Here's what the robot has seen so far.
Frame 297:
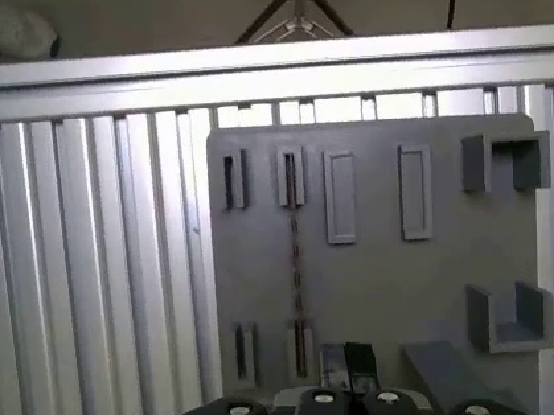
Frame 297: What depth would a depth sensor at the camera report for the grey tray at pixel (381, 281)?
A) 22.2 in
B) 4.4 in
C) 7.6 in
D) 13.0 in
D)
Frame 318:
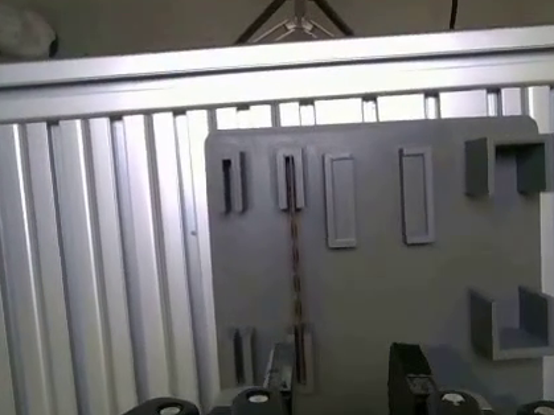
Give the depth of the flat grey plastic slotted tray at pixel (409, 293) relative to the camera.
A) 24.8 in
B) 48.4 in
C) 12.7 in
C)
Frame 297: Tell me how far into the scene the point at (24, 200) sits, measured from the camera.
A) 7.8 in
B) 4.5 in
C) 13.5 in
C)
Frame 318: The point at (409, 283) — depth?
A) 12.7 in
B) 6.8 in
A)
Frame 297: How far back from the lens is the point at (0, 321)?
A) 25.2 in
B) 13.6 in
B)
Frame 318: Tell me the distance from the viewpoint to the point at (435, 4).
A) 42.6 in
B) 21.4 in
A)
